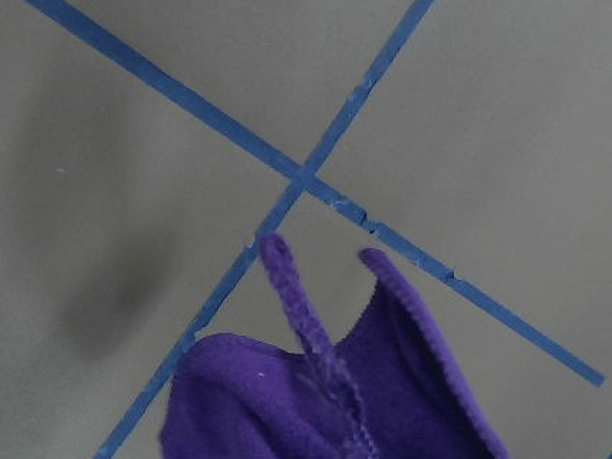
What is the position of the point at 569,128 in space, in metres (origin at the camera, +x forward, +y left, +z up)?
(0.427, -0.168, 0.065)

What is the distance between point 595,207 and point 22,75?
0.370 m

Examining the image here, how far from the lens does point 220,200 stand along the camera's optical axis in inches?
13.70

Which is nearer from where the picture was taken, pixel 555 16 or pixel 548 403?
pixel 555 16

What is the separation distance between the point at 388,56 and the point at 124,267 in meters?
0.178

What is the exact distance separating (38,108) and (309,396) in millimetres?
179

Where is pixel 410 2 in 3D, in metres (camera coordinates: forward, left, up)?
(0.350, -0.055, 0.121)

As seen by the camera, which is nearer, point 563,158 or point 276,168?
point 276,168

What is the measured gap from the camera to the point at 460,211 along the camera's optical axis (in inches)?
16.35

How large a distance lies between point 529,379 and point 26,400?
34.2 centimetres

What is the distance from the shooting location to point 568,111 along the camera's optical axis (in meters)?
0.421

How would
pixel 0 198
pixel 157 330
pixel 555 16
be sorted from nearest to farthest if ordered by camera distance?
1. pixel 0 198
2. pixel 157 330
3. pixel 555 16

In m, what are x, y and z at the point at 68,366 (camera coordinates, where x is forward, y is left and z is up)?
(0.347, 0.123, -0.071)

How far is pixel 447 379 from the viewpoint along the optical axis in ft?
0.819

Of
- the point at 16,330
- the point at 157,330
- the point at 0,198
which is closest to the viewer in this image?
the point at 0,198

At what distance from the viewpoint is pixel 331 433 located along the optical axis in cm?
21.9

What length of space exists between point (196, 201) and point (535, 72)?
0.217m

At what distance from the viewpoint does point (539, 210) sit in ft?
1.448

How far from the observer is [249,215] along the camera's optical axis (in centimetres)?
35.8

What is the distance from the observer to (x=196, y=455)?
23.1 centimetres

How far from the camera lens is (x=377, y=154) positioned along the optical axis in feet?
1.234

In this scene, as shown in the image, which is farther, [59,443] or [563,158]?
[563,158]

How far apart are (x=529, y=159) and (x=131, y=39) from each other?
256 mm
